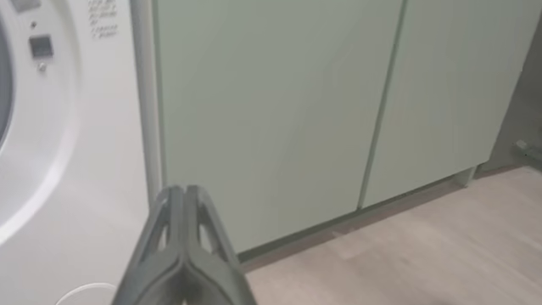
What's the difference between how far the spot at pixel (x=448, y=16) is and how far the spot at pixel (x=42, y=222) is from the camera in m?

Around 0.302 m, I think.

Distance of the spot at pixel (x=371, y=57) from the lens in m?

It's 0.717 m away.

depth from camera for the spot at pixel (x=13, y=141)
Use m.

About 0.443 m.

